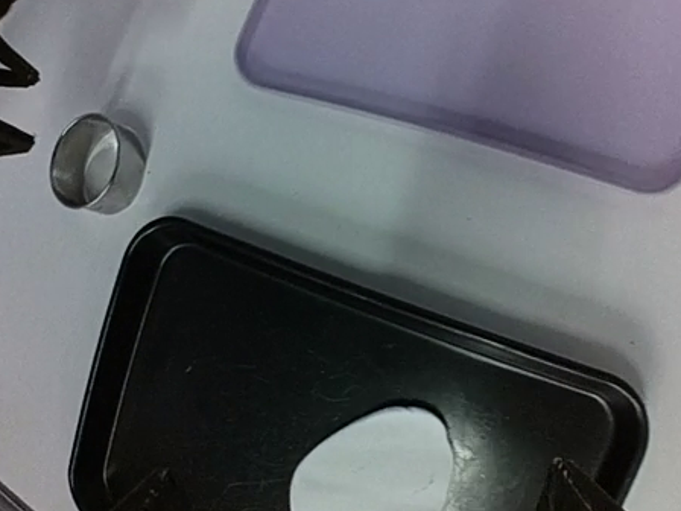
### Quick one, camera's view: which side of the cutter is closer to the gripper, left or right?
right

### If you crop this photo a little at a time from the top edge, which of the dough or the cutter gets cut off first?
the cutter

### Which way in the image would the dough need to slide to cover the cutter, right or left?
left

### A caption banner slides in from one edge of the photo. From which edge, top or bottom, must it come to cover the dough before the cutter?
bottom

